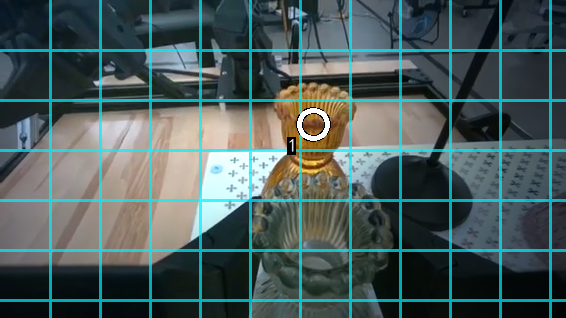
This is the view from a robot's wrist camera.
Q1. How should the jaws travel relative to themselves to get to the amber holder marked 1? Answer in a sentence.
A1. The TCP reaches the amber holder marked 1 after a tool-frame translation of 0.3 cm right, 2.6 cm up and 3.2 cm forward.

